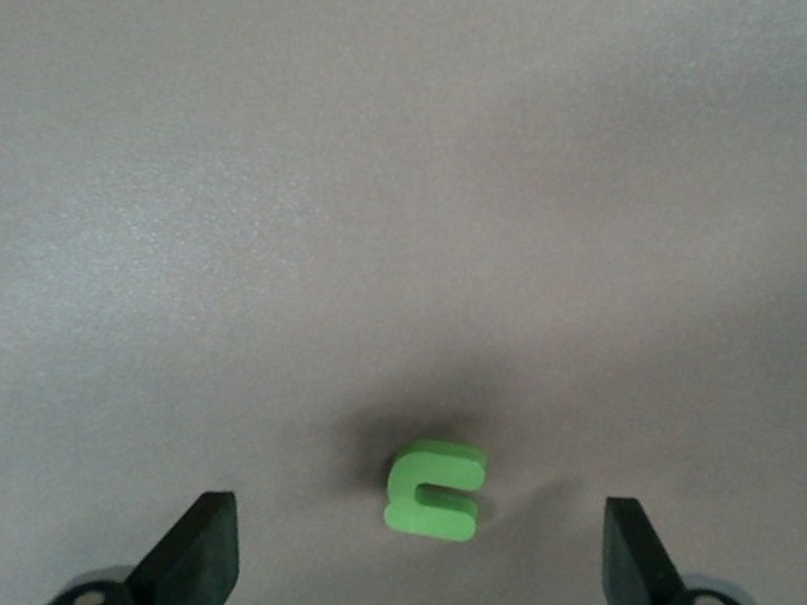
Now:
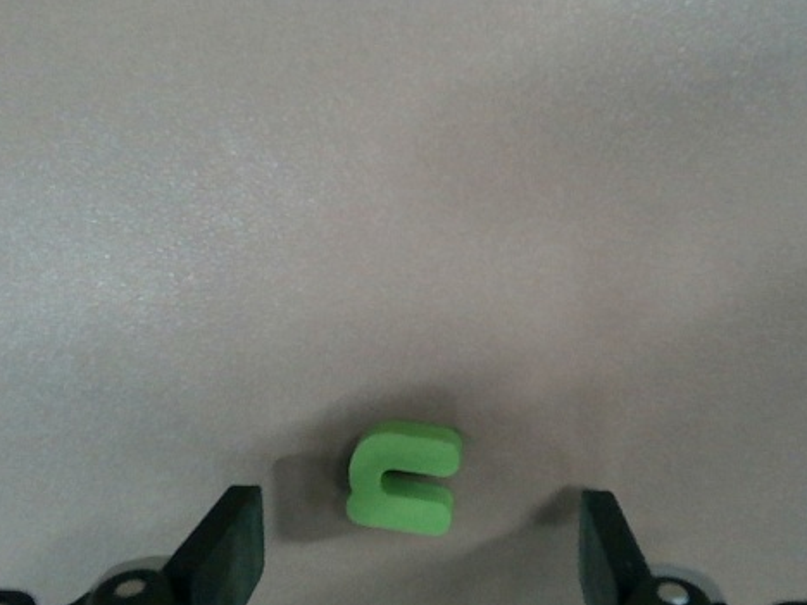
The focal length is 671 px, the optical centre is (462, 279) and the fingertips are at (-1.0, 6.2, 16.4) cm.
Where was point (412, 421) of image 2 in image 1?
[441, 435]
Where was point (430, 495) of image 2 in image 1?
[457, 505]
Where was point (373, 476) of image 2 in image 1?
[408, 489]
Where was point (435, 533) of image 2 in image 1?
[461, 539]
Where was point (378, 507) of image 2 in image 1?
[411, 515]
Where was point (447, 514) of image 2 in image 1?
[472, 522]
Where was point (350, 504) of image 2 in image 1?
[388, 511]
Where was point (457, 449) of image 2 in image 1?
[483, 466]
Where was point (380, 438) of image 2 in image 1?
[414, 456]
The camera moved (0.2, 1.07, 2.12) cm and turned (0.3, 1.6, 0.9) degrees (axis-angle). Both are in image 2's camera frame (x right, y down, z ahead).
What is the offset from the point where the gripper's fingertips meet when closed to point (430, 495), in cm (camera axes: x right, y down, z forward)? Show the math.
In image 1: (457, 505)
Lens distortion: small, but the parallax is too slight for a reliable depth
Depth ~ 15.0 cm
Right of the camera = (x - centre x) * depth / focal length = (430 - 462) * 15.0 / 671 = -0.7 cm
Down from the camera = (y - centre y) * depth / focal length = (495 - 279) * 15.0 / 671 = 4.8 cm
Offset = (right, down, depth) - fingertips = (-0.7, 4.8, 15.0) - (-1.0, 6.2, 16.4) = (0.3, -1.4, -1.4) cm
Between the fingers? maybe
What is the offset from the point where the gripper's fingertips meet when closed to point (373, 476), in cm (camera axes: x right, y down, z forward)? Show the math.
In image 1: (408, 489)
Lens distortion: small
With the camera's turn undone = (408, 489) rotated by (-0.3, -1.6, -0.9) degrees = (392, 494)
Shift in x = 392 - 373 = 19 px
Pixels from centre = 392 - 462 = -70 px
Depth = (focal length * move right - pixels from centre * move ahead) / shift = (671 * 0.2 - (-70) * 2.12) / 19 = (134.2 - (-148.4)) / 19 = 282.6 / 19 = 14.9 cm
Right of the camera = (x - centre x) * depth / focal length = (373 - 462) * 14.9 / 671 = -2.0 cm
Down from the camera = (y - centre y) * depth / focal length = (476 - 279) * 14.9 / 671 = 4.4 cm
Offset = (right, down, depth) - fingertips = (-2.0, 4.4, 14.9) - (-1.0, 6.2, 16.4) = (-1.0, -1.8, -1.5) cm
Between the fingers? no
